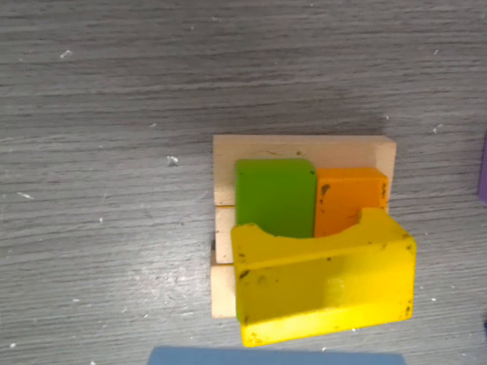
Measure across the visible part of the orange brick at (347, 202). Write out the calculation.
Real size ≈ 2.7 cm
Endpoints: (316, 202), (387, 202)
Apparent size = 387 - 316 = 71 px
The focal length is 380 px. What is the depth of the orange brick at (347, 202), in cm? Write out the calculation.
Depth = focal length * real size / apparent size = 380 * 2.7 / 71 = 14.5 cm
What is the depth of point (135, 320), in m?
0.179
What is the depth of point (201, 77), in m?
0.151
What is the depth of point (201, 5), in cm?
14.4
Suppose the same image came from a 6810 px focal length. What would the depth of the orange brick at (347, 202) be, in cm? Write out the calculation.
Depth = focal length * real size / apparent size = 6810 * 2.7 / 71 = 259.0 cm
